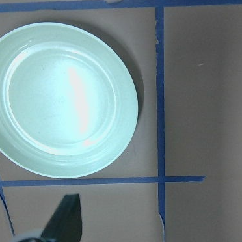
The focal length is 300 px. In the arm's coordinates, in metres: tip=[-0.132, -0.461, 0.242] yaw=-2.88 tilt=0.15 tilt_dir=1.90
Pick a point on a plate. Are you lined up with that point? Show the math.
Plate: pixel (56, 100)
Going straight down, the gripper lands at: (160, 89)
Offset right in the picture ~ -0.130 m
Offset up in the picture ~ -0.011 m
Picture right, in the arm's axes = (cos(yaw), sin(yaw)) = (cos(-2.88), sin(-2.88)) = (-0.966, -0.259)
Picture up, in the arm's axes = (-sin(yaw), cos(yaw)) = (0.259, -0.966)
Move = offset right * picture right + offset up * picture up = -0.130 * (-0.966, -0.259) + (-0.011) * (0.259, -0.966) = (0.123, 0.044) m
Target = tip + move = (-0.132, -0.461) + (0.123, 0.044) = (-0.009, -0.417) m
Distance to move = sqrt(0.123**2 + 0.044**2) = 0.131 m
Lined up (within 0.02 m)? 0.131 >= 0.02, so no
